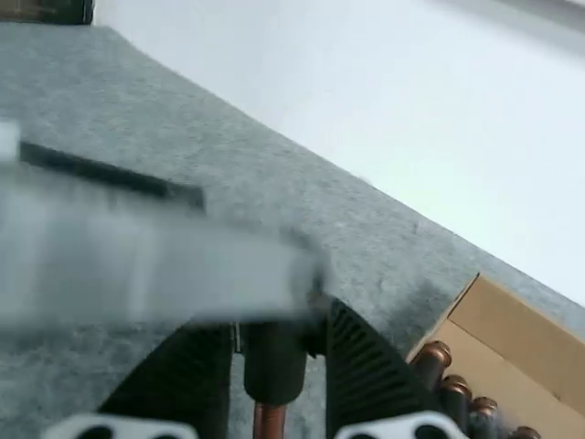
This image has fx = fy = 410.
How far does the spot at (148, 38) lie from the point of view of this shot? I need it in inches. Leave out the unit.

24.0

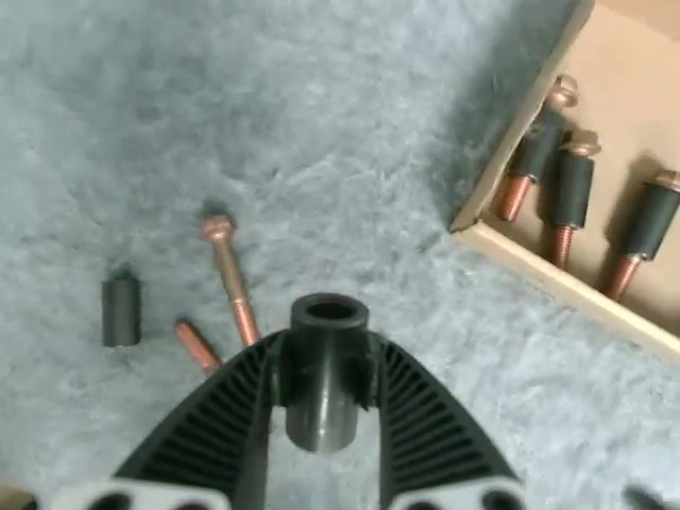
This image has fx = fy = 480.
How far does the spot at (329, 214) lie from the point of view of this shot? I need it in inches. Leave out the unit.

9.9

